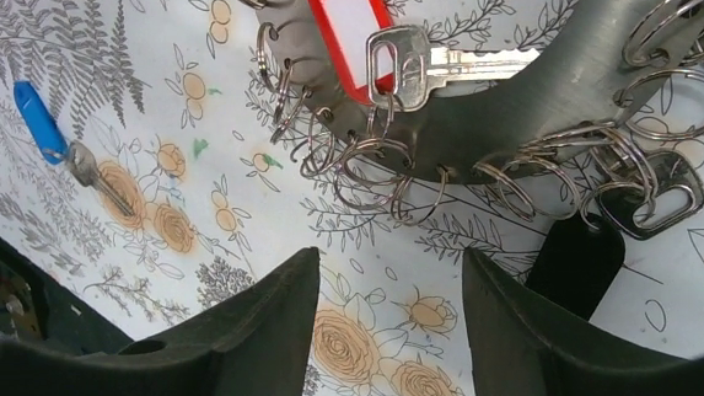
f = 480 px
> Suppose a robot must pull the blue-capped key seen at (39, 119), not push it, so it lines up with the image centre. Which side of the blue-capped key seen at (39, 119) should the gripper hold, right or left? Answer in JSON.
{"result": "right"}
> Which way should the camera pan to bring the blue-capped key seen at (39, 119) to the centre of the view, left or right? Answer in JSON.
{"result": "left"}
